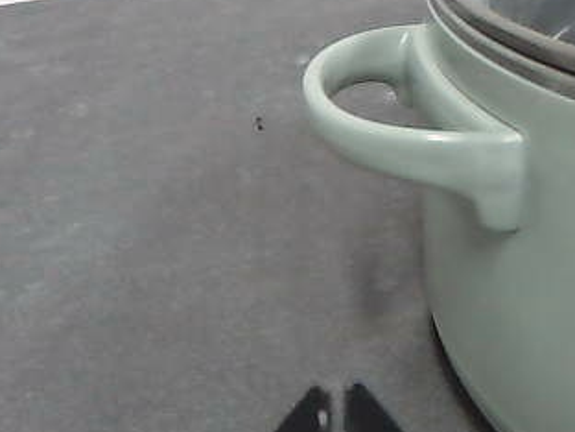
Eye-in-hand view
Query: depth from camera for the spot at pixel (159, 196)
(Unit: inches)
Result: 16.7
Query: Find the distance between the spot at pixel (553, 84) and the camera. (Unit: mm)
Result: 162
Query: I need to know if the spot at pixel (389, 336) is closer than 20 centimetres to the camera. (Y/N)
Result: N
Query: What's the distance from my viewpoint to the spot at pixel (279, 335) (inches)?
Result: 12.8
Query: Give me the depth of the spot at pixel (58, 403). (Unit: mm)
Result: 312
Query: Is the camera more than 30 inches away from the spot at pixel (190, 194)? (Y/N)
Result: N
